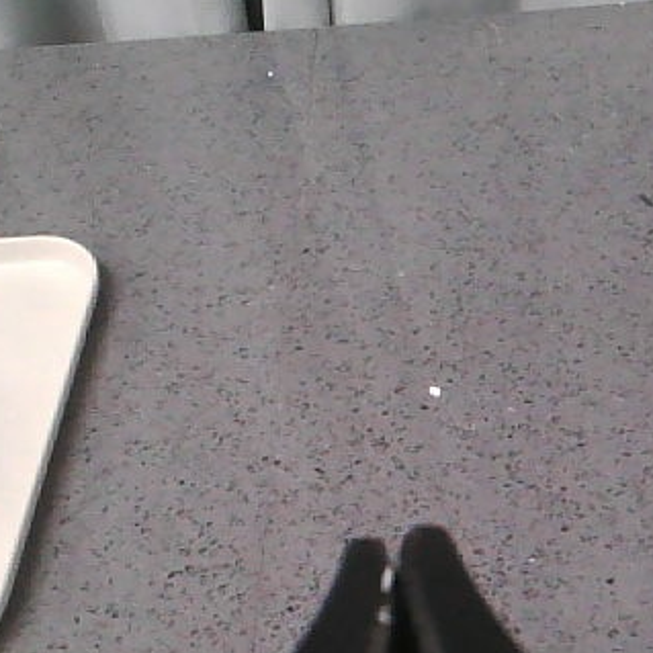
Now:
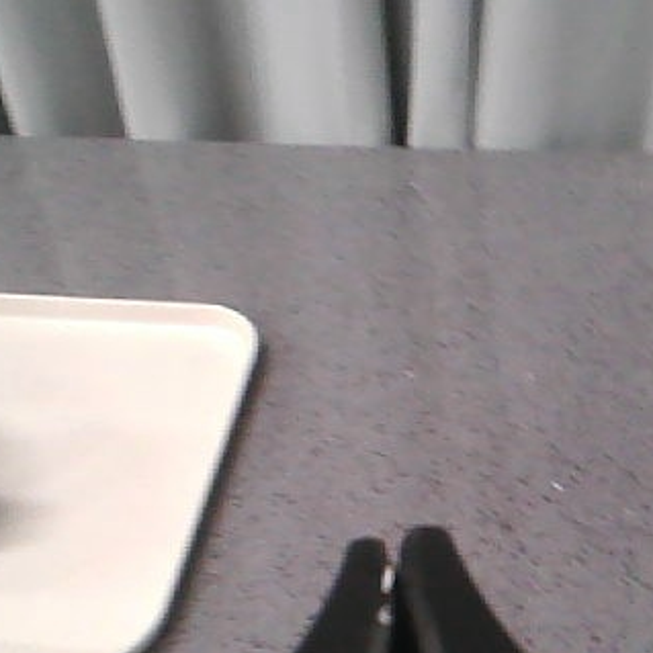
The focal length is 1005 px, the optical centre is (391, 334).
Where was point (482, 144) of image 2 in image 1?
[342, 20]
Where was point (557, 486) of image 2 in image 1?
[435, 391]
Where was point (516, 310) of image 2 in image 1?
[384, 201]
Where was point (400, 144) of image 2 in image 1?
[253, 29]
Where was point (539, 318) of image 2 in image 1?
[408, 208]
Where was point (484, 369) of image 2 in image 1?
[351, 271]
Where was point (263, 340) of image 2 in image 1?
[106, 269]
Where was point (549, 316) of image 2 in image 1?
[419, 204]
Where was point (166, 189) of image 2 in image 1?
out of view
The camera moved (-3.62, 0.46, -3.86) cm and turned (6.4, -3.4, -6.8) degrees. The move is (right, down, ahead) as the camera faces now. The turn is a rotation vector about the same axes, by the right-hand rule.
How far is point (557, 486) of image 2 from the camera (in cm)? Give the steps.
In image 1: (435, 391)
Lens distortion: small
With the camera's turn undone = (435, 391) rotated by (-6.4, 3.4, 6.8) degrees = (482, 514)
Parallax in x = 482 - 557 = -75 px
Pixels from centre = 482 - 391 = 91 px
Depth = (focal length * move right - pixels from centre * move ahead) / parallax = (1005 * (-3.62) - 91 * (-3.86)) / (-75) = (-3638.1 - (-351.26)) / (-75) = -3286.84 / (-75) = 43.8 cm
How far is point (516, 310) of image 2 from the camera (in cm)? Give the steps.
In image 1: (384, 201)
Lens distortion: small
With the camera's turn undone = (384, 201) rotated by (-6.4, 3.4, 6.8) degrees = (452, 317)
Parallax in x = 452 - 516 = -64 px
Pixels from centre = 452 - 391 = 61 px
Depth = (focal length * move right - pixels from centre * move ahead) / parallax = (1005 * (-3.62) - 61 * (-3.86)) / (-64) = (-3638.1 - (-235.46)) / (-64) = -3402.64 / (-64) = 53.2 cm
